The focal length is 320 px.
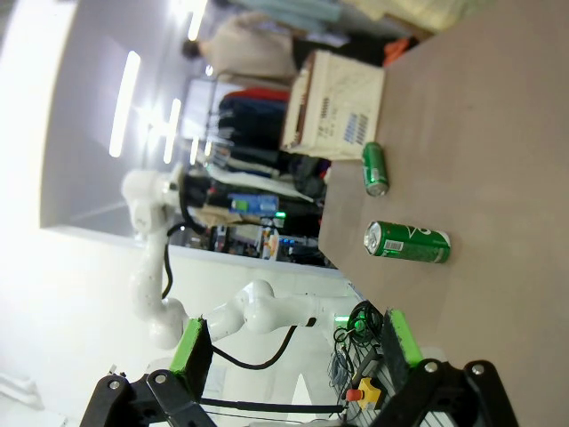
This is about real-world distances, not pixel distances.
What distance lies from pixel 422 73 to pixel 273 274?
1474mm

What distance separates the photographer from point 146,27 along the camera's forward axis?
2.756m

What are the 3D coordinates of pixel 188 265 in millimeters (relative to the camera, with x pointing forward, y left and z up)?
(1799, 583, -259)

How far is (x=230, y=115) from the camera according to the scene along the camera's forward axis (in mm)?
1985

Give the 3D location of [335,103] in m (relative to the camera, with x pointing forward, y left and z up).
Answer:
(0.779, -0.119, 0.297)

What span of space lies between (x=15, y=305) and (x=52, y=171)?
1.035m

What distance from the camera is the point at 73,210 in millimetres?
2290

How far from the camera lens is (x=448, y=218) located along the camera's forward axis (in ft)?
1.540

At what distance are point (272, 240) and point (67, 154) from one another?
200.4cm

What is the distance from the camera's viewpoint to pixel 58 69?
4.930 ft

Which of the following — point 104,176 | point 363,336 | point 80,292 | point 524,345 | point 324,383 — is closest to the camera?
point 524,345

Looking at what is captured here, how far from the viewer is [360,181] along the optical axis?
2.882 feet

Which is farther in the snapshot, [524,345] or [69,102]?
[69,102]

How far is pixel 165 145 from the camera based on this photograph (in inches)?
145.83

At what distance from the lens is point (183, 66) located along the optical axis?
11.562ft

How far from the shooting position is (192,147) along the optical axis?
3.732 m

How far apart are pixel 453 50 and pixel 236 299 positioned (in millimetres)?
896

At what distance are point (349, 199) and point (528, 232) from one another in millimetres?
651

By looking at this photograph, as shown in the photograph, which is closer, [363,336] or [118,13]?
[363,336]

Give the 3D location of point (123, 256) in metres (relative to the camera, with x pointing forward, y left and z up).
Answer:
(1.749, 0.988, -0.214)

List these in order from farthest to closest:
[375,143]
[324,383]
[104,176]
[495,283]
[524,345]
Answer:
1. [104,176]
2. [324,383]
3. [375,143]
4. [495,283]
5. [524,345]

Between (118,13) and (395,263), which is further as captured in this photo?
(118,13)

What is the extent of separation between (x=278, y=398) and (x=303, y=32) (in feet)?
8.979
